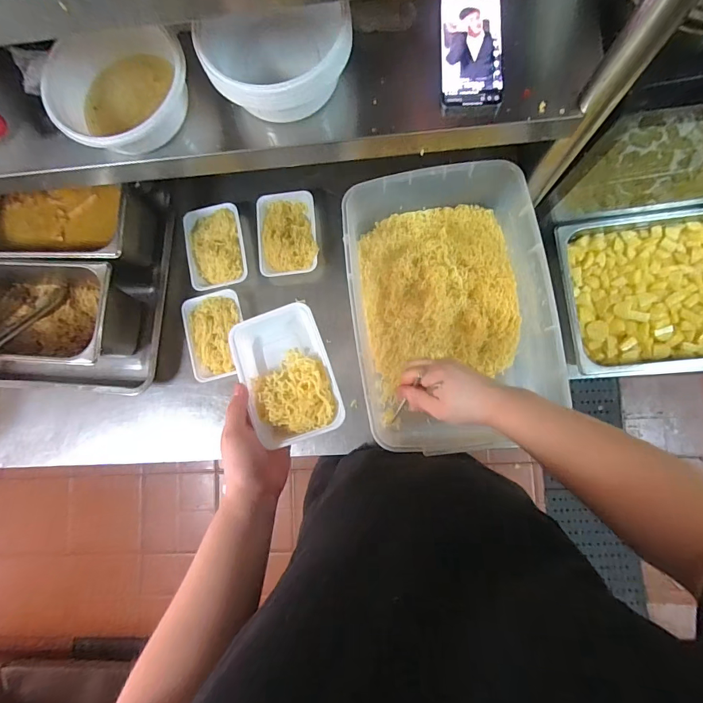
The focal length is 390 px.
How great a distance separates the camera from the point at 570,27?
0.562 m

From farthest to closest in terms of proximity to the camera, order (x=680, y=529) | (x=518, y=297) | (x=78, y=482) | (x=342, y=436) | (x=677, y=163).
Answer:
(x=78, y=482), (x=677, y=163), (x=342, y=436), (x=518, y=297), (x=680, y=529)

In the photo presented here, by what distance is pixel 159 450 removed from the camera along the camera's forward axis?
2.571 ft

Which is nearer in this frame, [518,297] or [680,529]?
[680,529]

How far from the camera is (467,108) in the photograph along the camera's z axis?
0.468m

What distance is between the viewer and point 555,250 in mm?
828

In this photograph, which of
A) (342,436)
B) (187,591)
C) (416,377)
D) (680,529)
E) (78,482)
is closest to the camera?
(680,529)

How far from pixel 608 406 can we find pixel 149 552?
74.27 inches

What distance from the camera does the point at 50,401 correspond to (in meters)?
0.811

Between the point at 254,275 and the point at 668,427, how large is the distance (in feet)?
5.121

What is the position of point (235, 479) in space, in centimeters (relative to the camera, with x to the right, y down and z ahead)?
(-13.3, 14.7, 44.3)

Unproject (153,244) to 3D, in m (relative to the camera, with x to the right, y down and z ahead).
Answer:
(-0.400, -0.215, 0.777)

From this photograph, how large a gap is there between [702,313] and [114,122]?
44.06 inches

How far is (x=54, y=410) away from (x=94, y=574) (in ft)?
5.651

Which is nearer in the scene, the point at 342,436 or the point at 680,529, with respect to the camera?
the point at 680,529

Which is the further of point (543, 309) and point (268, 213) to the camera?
point (268, 213)

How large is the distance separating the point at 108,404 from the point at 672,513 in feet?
2.886

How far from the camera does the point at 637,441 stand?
381mm

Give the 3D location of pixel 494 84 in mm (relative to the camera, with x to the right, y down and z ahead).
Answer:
(171, -319, 462)

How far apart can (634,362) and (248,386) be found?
0.813 m

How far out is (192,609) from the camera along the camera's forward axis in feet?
1.332

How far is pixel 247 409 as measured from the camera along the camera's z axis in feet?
1.559

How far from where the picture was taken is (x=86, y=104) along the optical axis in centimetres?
48.4
